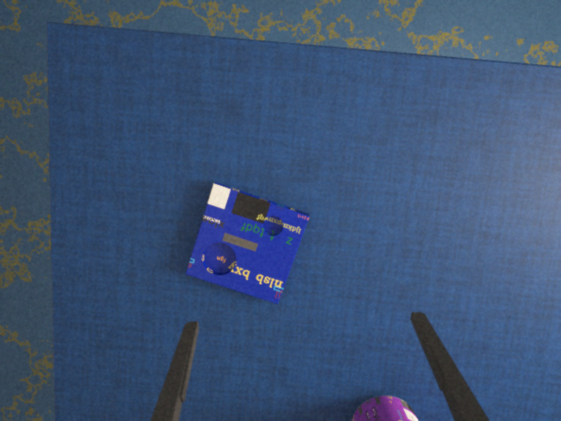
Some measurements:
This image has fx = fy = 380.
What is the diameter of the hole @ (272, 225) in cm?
2 cm
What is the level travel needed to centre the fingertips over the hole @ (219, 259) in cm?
8 cm
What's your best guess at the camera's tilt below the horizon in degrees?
80°
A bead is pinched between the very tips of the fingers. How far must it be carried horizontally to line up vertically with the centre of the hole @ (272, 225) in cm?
2 cm
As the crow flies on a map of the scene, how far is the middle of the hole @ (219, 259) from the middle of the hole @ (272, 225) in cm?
6 cm
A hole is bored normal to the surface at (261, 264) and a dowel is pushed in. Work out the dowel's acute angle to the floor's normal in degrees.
0°
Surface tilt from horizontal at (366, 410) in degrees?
90°
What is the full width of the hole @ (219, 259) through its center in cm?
3 cm
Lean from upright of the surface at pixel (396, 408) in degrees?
0°
